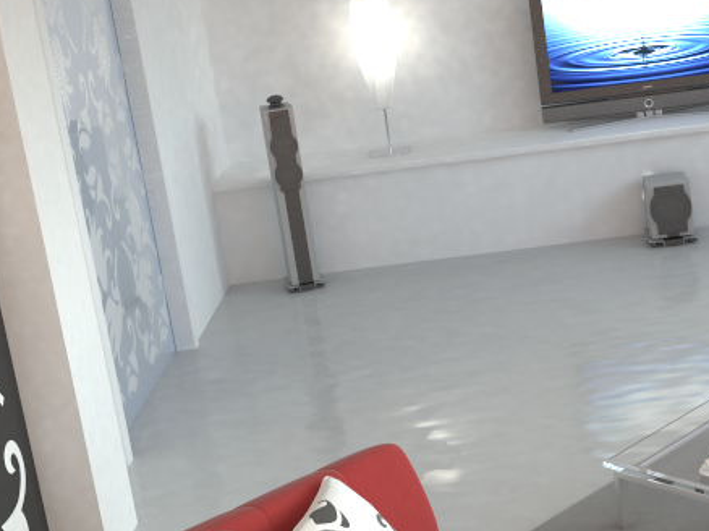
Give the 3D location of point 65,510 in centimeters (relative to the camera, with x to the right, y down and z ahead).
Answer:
(-106, 90, 550)

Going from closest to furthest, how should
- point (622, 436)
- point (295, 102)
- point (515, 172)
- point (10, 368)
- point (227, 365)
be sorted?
1. point (10, 368)
2. point (622, 436)
3. point (227, 365)
4. point (515, 172)
5. point (295, 102)

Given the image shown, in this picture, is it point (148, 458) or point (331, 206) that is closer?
point (148, 458)

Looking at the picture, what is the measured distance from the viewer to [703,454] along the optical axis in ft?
16.3

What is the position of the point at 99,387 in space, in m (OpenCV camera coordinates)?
(-0.96, 0.46, 5.64)

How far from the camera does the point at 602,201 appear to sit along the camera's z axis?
875cm

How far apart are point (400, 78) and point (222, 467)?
3.67m

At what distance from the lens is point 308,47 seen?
9249mm

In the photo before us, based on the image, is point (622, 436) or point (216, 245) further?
point (216, 245)

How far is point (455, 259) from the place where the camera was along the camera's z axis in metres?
8.87

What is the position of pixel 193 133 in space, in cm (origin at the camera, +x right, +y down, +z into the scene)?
(-94, -78, 859)

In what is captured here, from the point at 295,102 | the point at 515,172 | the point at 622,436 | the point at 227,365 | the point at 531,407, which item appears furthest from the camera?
the point at 295,102

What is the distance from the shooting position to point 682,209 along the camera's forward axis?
837cm

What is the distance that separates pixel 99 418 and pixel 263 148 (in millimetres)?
4100

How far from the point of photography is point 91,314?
18.5 ft

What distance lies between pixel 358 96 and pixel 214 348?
7.25ft

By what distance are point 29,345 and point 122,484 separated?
0.78 m

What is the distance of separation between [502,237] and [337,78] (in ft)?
4.97

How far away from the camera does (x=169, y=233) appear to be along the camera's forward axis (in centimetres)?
781

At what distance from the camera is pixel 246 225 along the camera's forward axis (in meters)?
8.99

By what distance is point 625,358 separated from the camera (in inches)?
267

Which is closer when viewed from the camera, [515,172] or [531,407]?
[531,407]

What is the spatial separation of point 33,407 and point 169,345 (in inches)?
97.8
